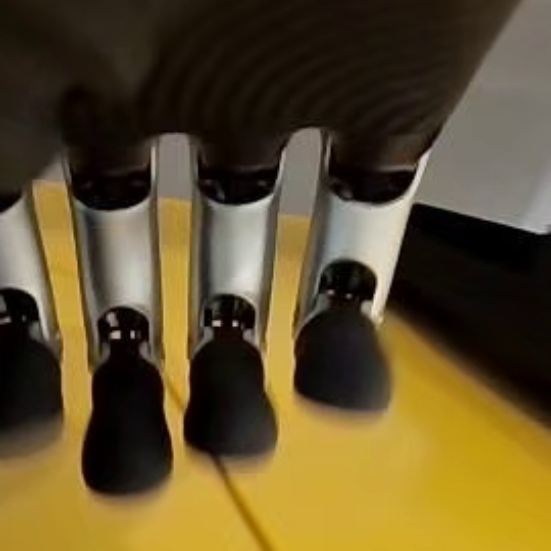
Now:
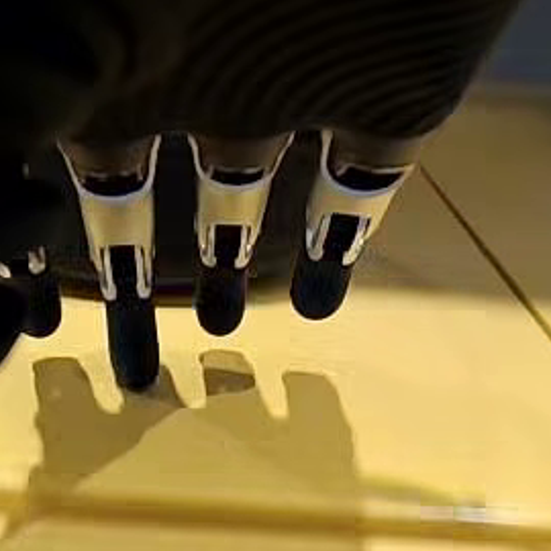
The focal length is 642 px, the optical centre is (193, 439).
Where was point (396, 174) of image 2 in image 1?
on the gripper
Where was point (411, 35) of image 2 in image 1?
on the gripper
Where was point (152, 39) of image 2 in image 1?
on the gripper
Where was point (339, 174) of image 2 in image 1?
on the gripper
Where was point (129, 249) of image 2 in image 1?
moved
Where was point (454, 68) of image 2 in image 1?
on the gripper
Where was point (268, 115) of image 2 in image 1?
on the gripper
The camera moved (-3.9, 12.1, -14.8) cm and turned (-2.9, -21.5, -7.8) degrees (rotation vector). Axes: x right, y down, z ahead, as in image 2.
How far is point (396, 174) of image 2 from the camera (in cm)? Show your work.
Same point in image 1: it moves with the camera, so can't triangulate
Depth ≈ 11.6 cm
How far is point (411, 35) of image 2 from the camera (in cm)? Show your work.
Same point in image 1: it moves with the camera, so can't triangulate
Depth ≈ 7.0 cm
